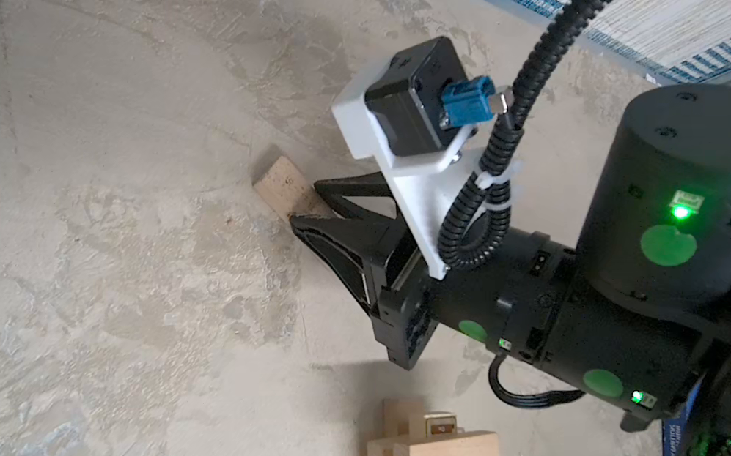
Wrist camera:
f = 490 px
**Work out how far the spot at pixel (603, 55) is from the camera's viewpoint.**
Looks like 0.647 metres.

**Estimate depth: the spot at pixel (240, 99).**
Somewhere near 0.319 metres.

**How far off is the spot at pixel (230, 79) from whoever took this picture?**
Somewhere near 0.318 metres.

